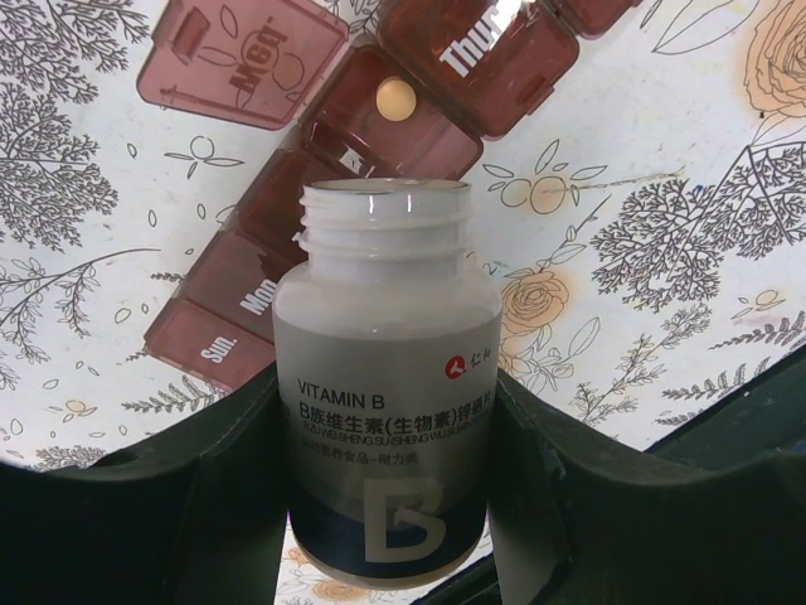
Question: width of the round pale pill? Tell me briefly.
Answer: Close to 0.011 m.

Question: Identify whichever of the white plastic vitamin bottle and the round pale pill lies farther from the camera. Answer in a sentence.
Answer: It would be the round pale pill.

